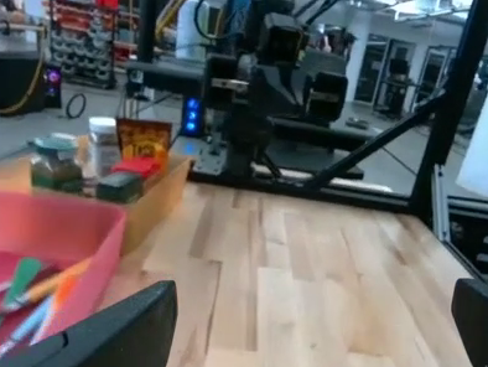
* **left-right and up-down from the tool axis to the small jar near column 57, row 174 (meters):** 0.26 to the left, then 0.04 down
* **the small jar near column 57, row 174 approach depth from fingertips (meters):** 0.35
